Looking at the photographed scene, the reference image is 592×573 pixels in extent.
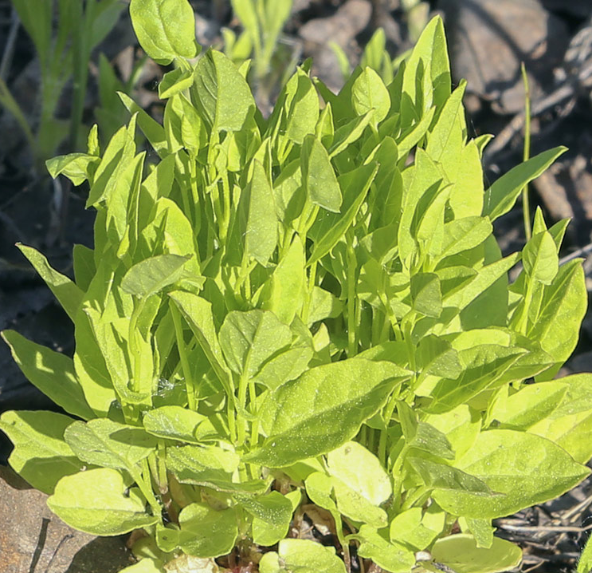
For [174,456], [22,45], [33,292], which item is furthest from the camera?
[22,45]

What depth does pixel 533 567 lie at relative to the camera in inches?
94.5

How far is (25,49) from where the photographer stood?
3586 millimetres

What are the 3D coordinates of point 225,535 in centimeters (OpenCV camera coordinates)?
(-13, 45, 189)

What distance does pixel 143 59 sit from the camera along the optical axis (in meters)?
3.29

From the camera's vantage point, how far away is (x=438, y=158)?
6.51 ft

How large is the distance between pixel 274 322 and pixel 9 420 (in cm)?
66

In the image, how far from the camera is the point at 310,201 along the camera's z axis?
182 cm

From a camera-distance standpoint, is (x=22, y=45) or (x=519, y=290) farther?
(x=22, y=45)

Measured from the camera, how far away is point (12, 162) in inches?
127

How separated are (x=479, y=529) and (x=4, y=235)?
1.64 m

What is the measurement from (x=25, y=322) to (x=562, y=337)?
4.57ft

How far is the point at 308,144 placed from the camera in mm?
1779

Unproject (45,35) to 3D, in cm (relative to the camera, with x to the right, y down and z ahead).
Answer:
(-67, -67, 287)

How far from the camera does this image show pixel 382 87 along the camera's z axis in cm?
200

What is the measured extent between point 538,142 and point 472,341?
1706 mm

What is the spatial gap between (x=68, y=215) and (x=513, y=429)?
1.52 meters

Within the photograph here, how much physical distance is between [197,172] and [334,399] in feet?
1.74

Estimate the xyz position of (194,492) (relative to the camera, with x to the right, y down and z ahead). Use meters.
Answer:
(-0.21, 0.42, 2.14)

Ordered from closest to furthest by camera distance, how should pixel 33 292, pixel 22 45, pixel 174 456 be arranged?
pixel 174 456 < pixel 33 292 < pixel 22 45

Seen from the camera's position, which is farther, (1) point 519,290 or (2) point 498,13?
(2) point 498,13

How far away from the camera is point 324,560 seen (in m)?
1.99
